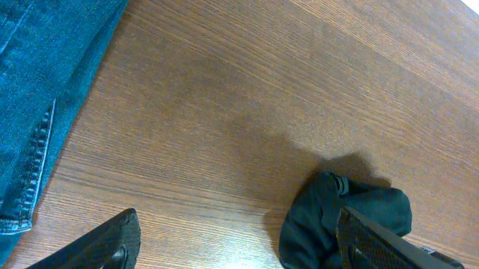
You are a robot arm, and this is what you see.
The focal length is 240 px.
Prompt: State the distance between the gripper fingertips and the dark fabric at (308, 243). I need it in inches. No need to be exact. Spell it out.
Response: nine inches

